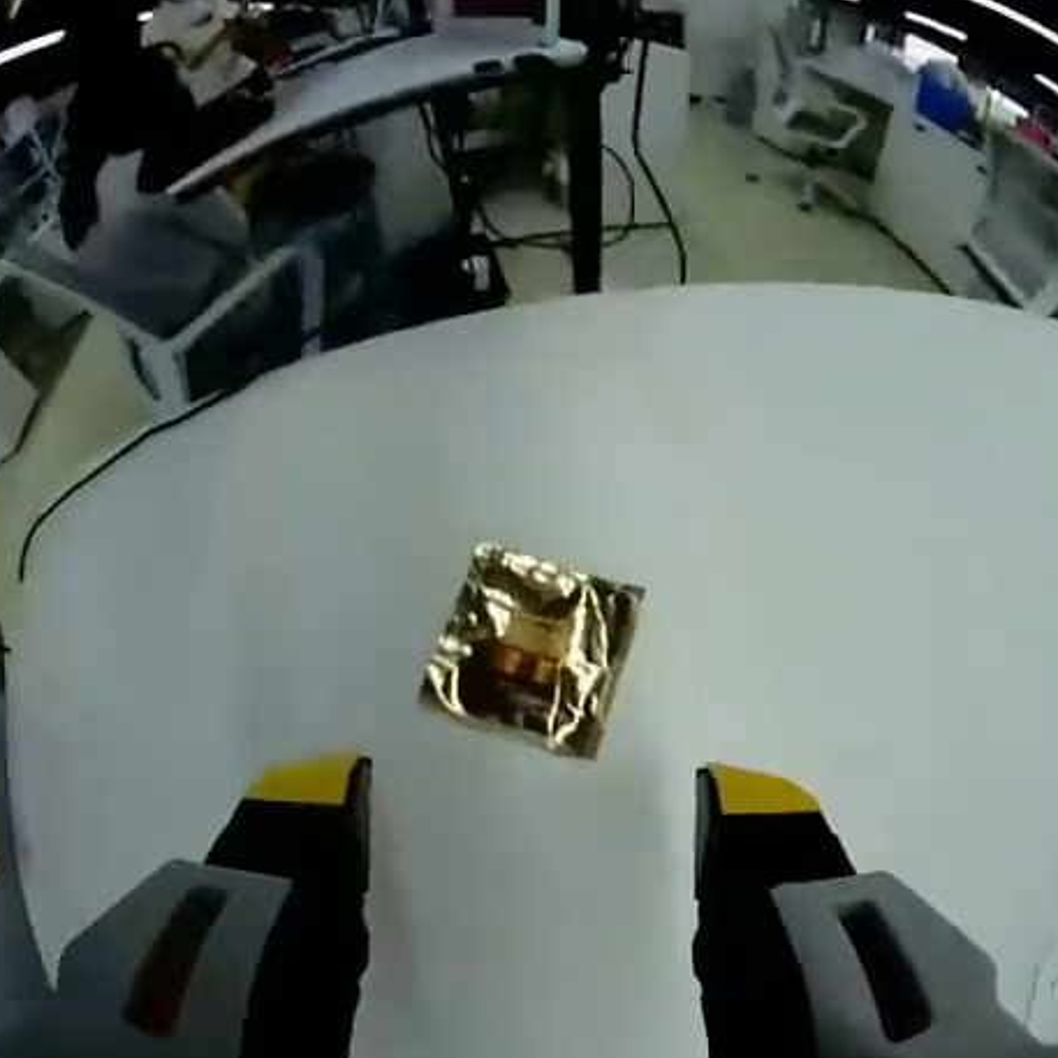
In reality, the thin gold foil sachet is 6.1cm wide.
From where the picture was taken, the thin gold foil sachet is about 16.3cm away.
